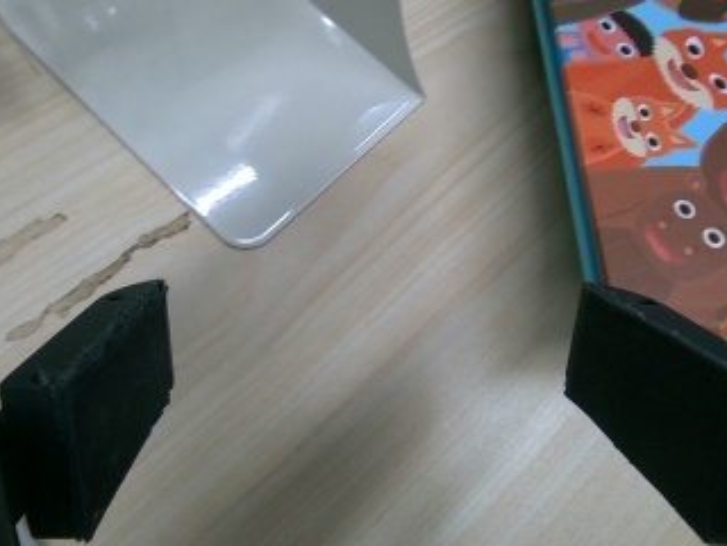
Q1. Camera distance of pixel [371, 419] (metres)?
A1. 0.139 metres or so.

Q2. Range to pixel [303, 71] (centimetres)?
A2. The camera is 17.0 centimetres from pixel [303, 71].

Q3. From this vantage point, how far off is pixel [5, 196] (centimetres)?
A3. Close to 14.1 centimetres.

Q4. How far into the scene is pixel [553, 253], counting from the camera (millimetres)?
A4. Roughly 164 millimetres.

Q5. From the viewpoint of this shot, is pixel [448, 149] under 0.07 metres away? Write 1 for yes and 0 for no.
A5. 0

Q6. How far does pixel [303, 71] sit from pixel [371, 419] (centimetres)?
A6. About 11.8 centimetres apart.

